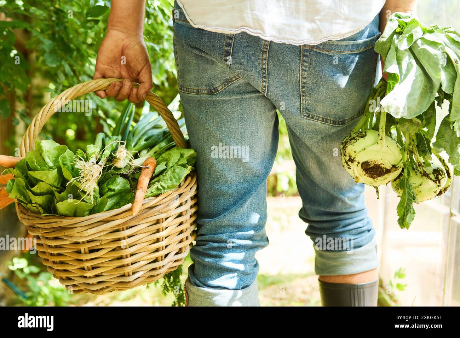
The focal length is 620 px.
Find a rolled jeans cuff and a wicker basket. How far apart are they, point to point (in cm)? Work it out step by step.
Rolled jeans cuff: pixel (220, 296), depth ≈ 116.8 cm
Wicker basket: pixel (116, 229), depth ≈ 109.1 cm
Gap in the image plane ≈ 22.6 cm
Depth gap = 116.8 − 109.1 = 7.7 cm
Distance = √(gap in the image plane² + depth gap²) = √(22.6² + 7.7²) = 23.9 cm
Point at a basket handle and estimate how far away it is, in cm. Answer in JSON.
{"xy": [87, 89], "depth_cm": 119.9}
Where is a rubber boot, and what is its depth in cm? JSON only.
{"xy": [349, 294], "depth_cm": 134.5}
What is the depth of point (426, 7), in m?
1.615
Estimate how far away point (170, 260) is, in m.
1.183
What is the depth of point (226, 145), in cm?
115.0
